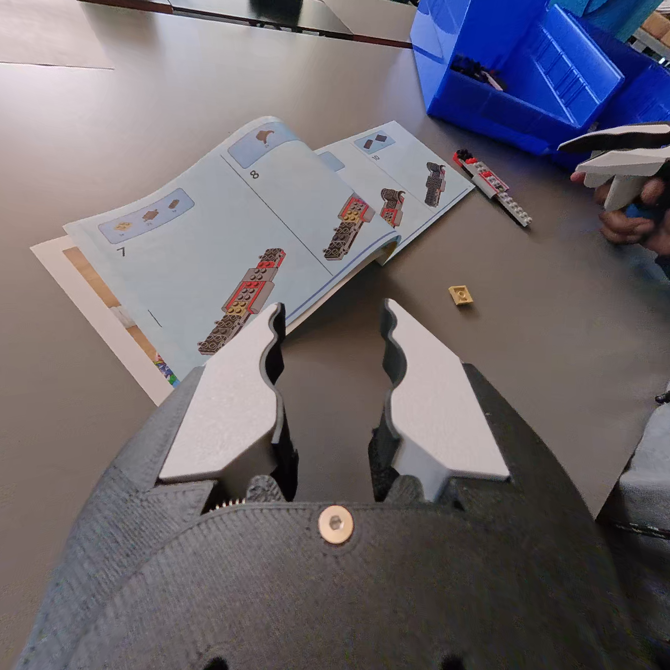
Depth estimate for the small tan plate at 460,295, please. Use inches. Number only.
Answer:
9.2
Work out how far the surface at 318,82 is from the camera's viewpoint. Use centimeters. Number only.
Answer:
32.5
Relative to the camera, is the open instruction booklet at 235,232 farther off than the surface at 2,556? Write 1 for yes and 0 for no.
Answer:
1
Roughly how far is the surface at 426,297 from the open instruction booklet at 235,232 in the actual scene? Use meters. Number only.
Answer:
0.148
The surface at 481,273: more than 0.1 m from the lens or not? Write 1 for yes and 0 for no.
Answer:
1
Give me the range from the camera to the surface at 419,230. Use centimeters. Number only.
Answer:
25.7
